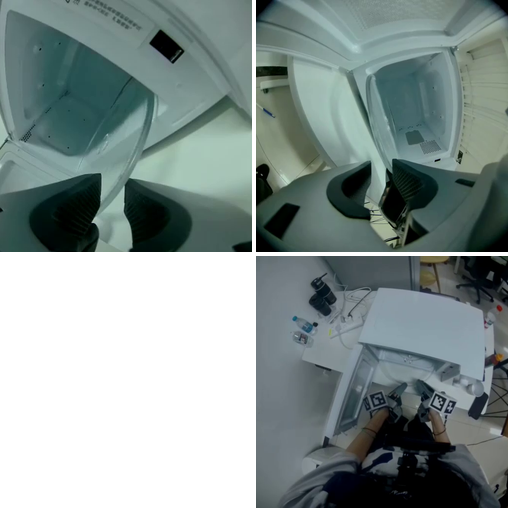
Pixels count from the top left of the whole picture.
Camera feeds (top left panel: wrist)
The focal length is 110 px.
Q: What depth does the camera see the spot at (165, 86) at, in cm? No need to be exact. Don't use digits.
A: nine centimetres
Q: Looking at this photo, what's the depth of the spot at (86, 104), in cm? No need to be exact. Don't use digits.
A: forty-three centimetres
Q: Give me the depth of the spot at (59, 52). In cm, please. No need to be exact. Don't use digits.
A: twenty-two centimetres
